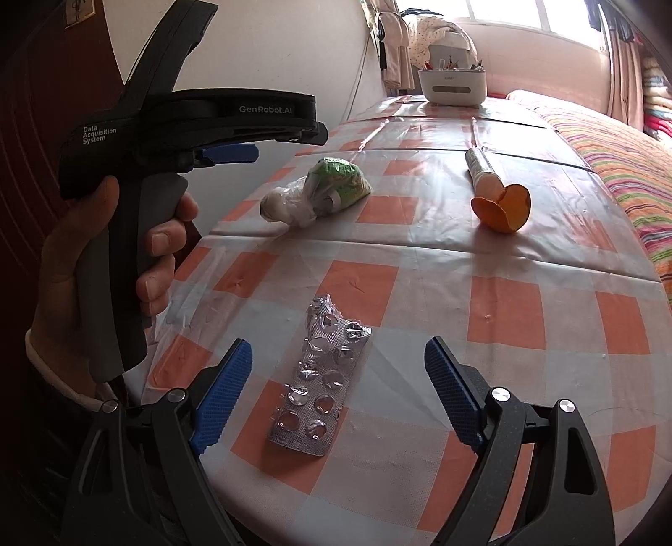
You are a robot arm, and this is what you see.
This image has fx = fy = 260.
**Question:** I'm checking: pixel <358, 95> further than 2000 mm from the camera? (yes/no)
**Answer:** no

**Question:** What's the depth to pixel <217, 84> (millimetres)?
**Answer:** around 437 mm

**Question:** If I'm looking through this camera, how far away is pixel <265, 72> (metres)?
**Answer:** around 0.545 m

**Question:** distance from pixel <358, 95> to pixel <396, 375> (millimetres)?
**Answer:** around 1276 mm

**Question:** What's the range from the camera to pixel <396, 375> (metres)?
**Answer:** around 0.138 m

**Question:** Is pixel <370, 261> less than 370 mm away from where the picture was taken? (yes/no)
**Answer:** yes

